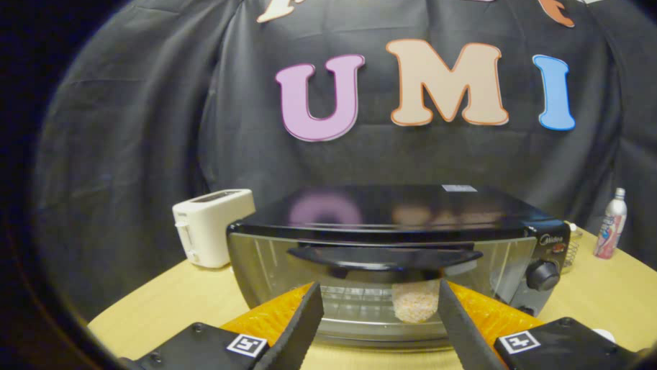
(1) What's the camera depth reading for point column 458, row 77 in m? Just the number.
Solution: 0.544
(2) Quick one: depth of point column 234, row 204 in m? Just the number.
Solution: 0.551
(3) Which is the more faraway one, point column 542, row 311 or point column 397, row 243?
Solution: point column 542, row 311
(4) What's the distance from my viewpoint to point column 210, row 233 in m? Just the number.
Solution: 0.458
